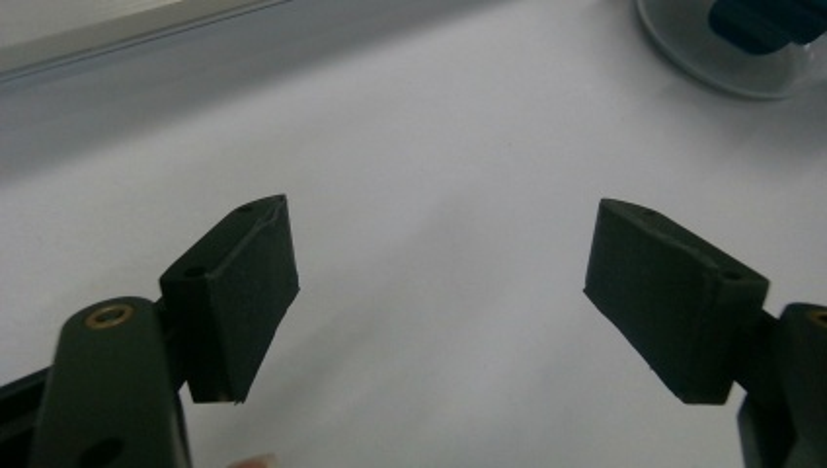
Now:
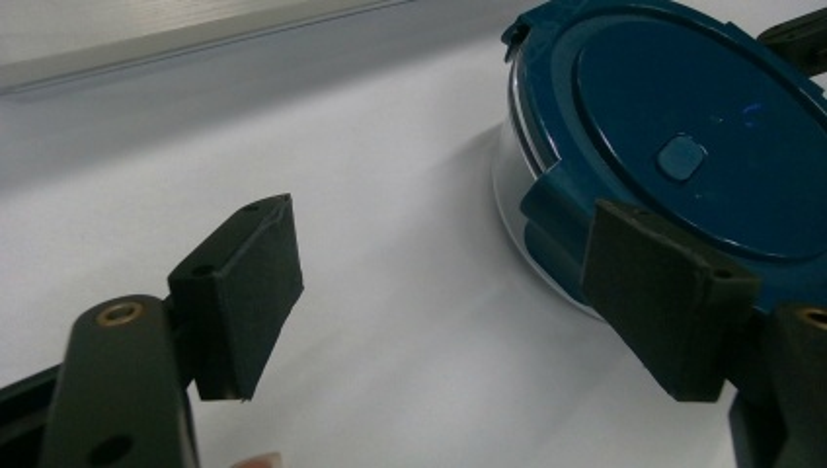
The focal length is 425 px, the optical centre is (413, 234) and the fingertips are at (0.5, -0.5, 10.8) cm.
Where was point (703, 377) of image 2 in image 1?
[711, 379]
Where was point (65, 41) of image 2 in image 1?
[14, 33]
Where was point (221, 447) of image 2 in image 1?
[216, 447]
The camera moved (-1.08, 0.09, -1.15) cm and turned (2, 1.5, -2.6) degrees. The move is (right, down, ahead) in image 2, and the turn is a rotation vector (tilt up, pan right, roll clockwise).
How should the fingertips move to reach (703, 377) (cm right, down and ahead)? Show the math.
Same point in image 1: (711, 379)
Lens distortion: small
With the camera's turn undone = (711, 379) rotated by (-2, -1.5, 2.6) degrees = (691, 406)
Parallax in y = 406 - 377 = 29 px
Pixels from centre = 406 - 234 = 172 px
Depth = (focal length * move down - pixels from centre * move ahead) / parallax = (425 * 0.09 - 172 * (-1.15)) / 29 = (38.25 - (-197.8)) / 29 = 236.05 / 29 = 8.1 cm
Right of the camera = (x - centre x) * depth / focal length = (703 - 413) * 8.1 / 425 = 5.5 cm
Down from the camera = (y - centre y) * depth / focal length = (377 - 234) * 8.1 / 425 = 2.7 cm
From the fingertips = (right, down, depth) - fingertips = (5.5, 2.7, 8.1) - (0.5, -0.5, 10.8) = (5.0, 3.2, -2.7) cm
Between the fingers? no
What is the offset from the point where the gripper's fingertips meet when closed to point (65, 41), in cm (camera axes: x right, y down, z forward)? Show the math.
Same point in image 1: (14, 33)
Lens distortion: small
With the camera's turn undone = (14, 33) rotated by (-2, -1.5, 2.6) degrees = (9, 28)
Parallax in x = 9 - 65 = -56 px
Pixels from centre = 9 - 413 = -404 px
Depth = (focal length * move right - pixels from centre * move ahead) / parallax = (425 * (-1.08) - (-404) * (-1.15)) / (-56) = (-459 - 464.6) / (-56) = -923.6 / (-56) = 16.5 cm
Right of the camera: about -13.7 cm
Down from the camera: about -7.6 cm
From the fingertips = (right, down, depth) - fingertips = (-13.7, -7.6, 16.5) - (0.5, -0.5, 10.8) = (-14.2, -7.1, 5.7) cm
Between the fingers? no
